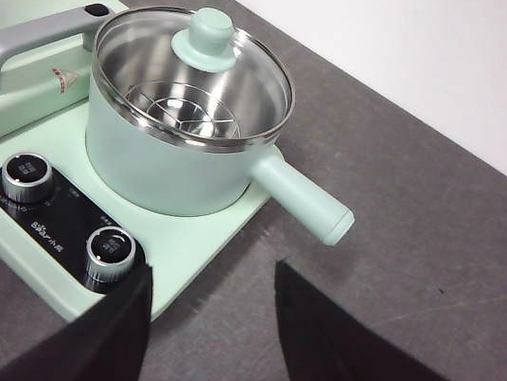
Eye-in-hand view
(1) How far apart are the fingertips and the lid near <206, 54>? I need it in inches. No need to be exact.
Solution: About 8in straight-line.
